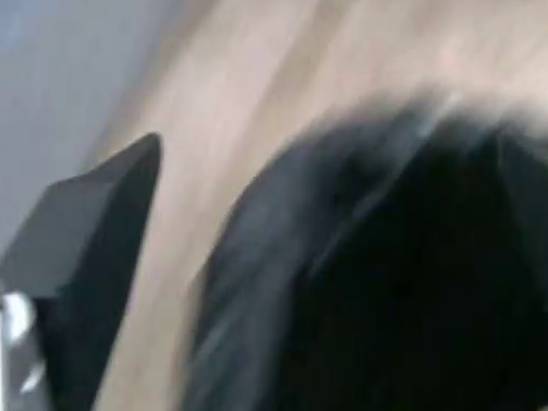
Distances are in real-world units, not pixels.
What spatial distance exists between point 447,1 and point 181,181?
0.495 m

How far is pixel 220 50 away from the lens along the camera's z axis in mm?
688

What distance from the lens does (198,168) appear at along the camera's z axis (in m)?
0.586

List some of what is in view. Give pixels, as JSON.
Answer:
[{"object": "trash bin", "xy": [413, 303]}]

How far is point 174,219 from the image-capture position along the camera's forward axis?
21.58 inches

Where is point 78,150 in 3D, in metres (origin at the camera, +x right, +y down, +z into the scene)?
(-0.195, -0.041, 0.535)

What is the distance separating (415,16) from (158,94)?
398mm

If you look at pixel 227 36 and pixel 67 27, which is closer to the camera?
pixel 67 27

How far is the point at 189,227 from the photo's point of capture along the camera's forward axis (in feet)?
1.790

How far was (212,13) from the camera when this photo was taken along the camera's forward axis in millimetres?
727

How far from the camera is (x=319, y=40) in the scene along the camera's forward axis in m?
0.725

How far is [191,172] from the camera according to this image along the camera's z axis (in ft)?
1.905

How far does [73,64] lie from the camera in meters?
0.487

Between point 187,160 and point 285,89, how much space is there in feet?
0.501

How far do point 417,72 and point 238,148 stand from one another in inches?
10.86

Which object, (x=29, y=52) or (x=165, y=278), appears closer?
(x=29, y=52)

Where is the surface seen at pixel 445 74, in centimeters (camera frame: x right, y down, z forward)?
(23.5, -13.5, 72.3)

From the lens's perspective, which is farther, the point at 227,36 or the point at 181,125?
the point at 227,36
